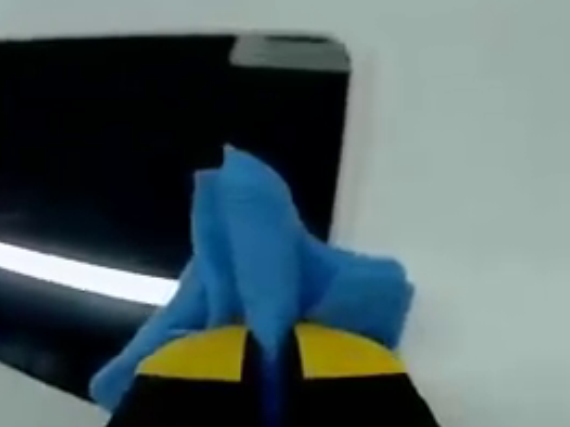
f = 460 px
The blue cleaning cloth located at <256, 265> is how far from the camera in inches? Digits only. Answer: 4.7
The white table located at <506, 27> is how far from the camera in inches? Digits only. Answer: 7.1
The point at <547, 113> is how far from the camera in inches? Digits only. Answer: 6.4
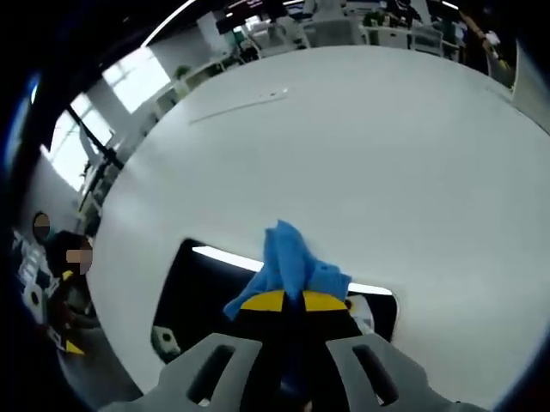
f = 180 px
The point at <224, 99> is how far from the camera in inches? Digits only. Answer: 16.8
The cleaning cloth located at <292, 264> is how far from the camera in inches? Digits only. Answer: 4.6
The point at <243, 146> is how far from the camera in inches? Digits only. Answer: 10.1
